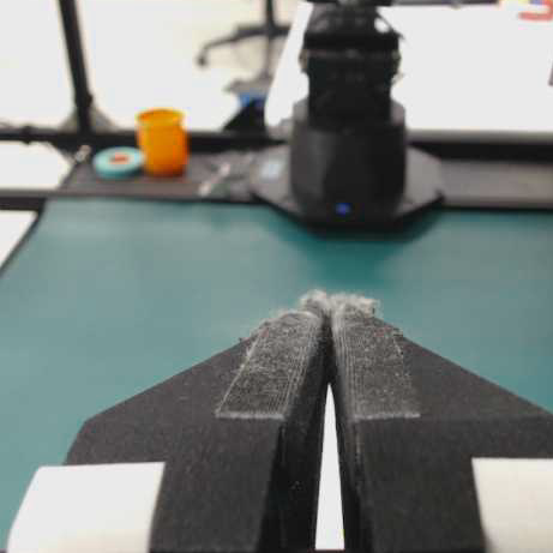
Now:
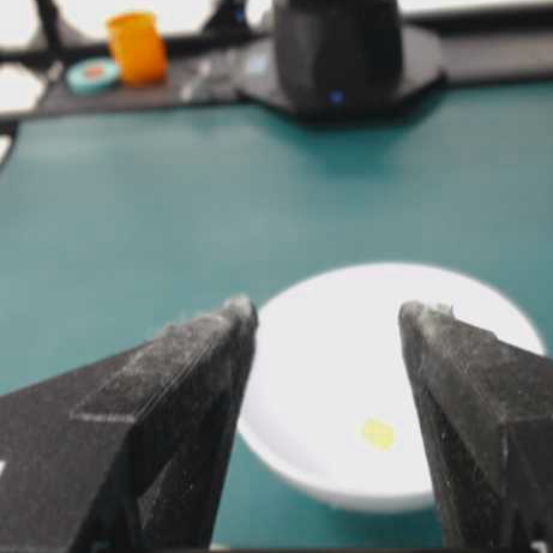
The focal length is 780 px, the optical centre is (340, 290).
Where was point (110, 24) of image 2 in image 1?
[141, 117]
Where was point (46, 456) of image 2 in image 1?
on the gripper
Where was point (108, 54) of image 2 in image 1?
[135, 144]
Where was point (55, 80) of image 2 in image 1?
[82, 162]
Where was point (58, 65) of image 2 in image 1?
[86, 148]
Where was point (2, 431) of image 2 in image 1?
on the gripper
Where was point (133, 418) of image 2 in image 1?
on the gripper
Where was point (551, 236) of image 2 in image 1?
[526, 360]
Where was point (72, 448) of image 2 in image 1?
on the gripper
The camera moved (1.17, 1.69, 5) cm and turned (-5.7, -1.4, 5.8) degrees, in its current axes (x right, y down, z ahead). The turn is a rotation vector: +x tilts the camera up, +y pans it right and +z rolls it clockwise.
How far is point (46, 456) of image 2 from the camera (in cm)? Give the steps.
Match in image 1: it moves with the camera, so can't triangulate
Depth ≈ 7.8 cm
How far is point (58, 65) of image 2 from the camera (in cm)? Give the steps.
Match in image 1: (86, 148)
Lens distortion: small
Corrected for the turn = (86, 148) rotated by (5.7, 1.4, -5.8) degrees = (85, 94)
Disparity in y = 94 − 65 = 29 px
Pixels from centre = 94 − 290 = -196 px
Depth = (focal length × move down − pixels from centre × move ahead) ÷ disparity = (780 × 1.69 − (-196) × 5) ÷ 29 = (1318.2 − (-980)) ÷ 29 = 2298.2 ÷ 29 = 79.2 cm
